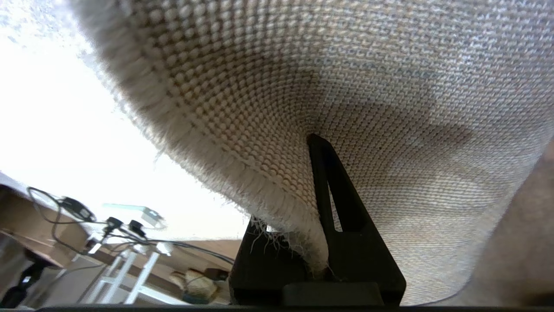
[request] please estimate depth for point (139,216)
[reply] ~65.8 cm
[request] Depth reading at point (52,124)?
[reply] ~44.2 cm
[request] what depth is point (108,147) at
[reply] ~45.2 cm
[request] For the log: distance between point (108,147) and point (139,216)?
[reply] ~26.0 cm
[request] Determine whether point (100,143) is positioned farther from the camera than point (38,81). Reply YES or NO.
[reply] YES
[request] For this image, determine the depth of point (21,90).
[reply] ~38.0 cm
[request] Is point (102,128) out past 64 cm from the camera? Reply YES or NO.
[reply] NO
